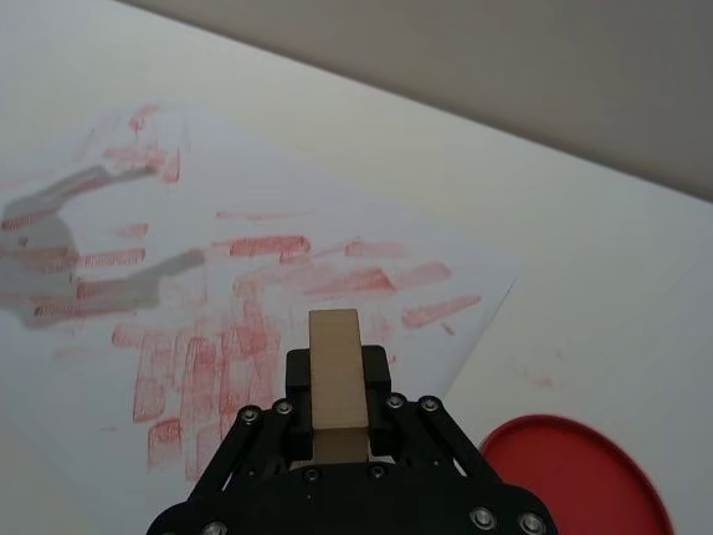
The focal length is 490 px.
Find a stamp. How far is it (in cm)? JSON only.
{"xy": [336, 373], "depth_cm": 15.2}
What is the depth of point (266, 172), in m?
0.297
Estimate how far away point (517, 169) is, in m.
0.311
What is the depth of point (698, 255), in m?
0.262
